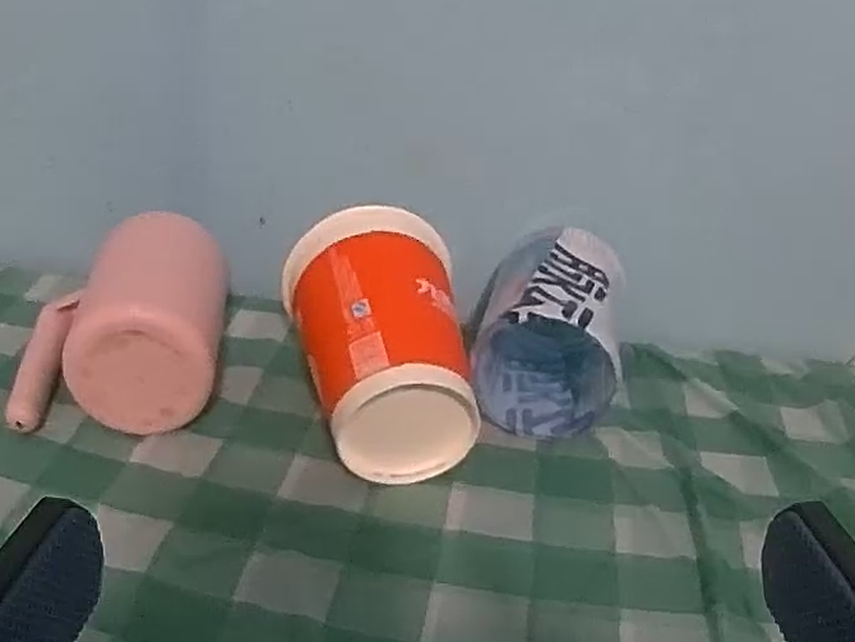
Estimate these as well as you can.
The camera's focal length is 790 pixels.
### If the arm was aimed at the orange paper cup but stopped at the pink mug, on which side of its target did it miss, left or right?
left

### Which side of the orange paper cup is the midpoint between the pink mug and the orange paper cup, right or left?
left

